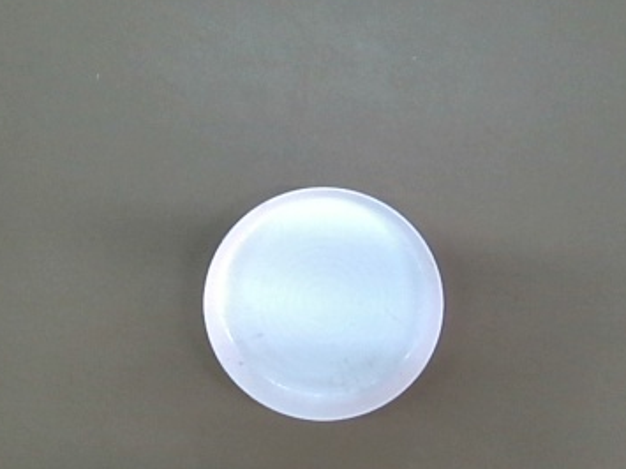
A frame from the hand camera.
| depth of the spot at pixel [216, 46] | 52 centimeters |
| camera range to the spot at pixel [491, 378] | 55 centimeters |
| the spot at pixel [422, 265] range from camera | 52 centimeters |
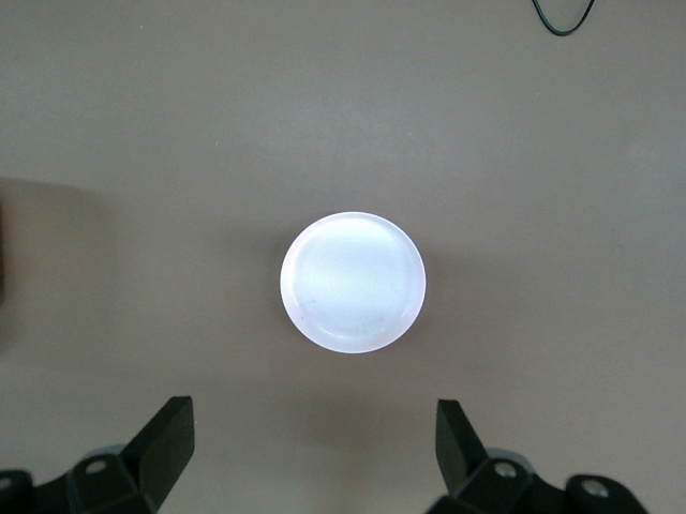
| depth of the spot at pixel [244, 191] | 53 centimeters |
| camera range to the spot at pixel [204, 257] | 55 centimeters |
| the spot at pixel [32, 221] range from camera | 55 centimeters |
